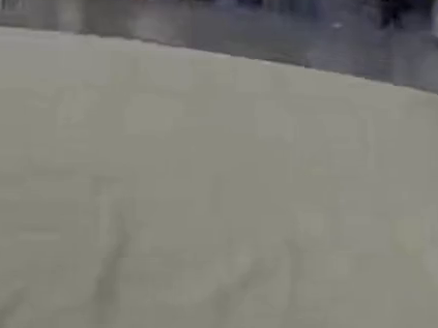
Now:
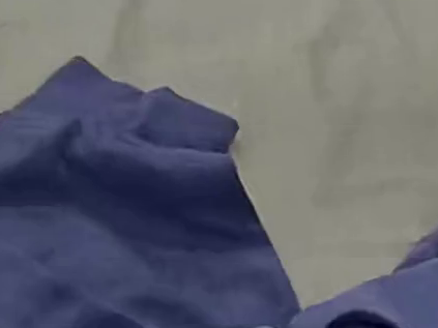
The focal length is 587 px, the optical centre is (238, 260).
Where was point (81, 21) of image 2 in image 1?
[78, 263]
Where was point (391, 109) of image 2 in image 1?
out of view
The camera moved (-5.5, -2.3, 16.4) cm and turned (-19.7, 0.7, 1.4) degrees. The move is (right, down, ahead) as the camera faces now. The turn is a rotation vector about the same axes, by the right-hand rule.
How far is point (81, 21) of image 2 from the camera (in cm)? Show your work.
Same point in image 1: (78, 263)
Lens distortion: too large to triangulate
Depth by eye ≈ 27.9 cm
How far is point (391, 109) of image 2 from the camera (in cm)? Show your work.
Same point in image 1: out of view, so can't triangulate
Depth by eye ≈ 27.7 cm
